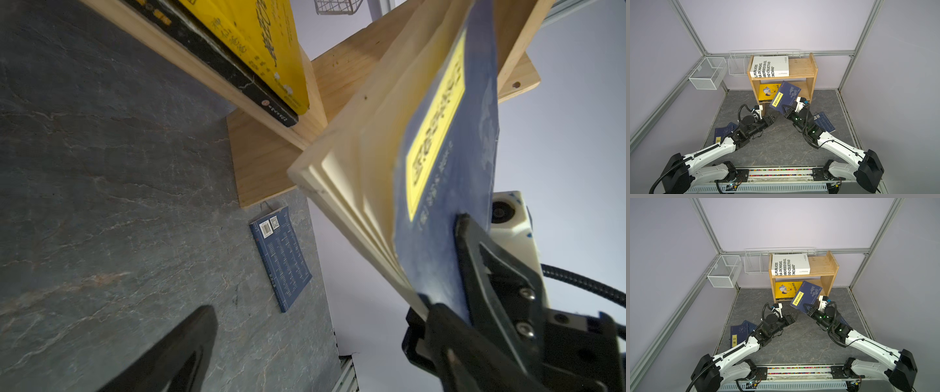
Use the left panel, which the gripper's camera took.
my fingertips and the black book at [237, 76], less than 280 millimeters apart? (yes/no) yes
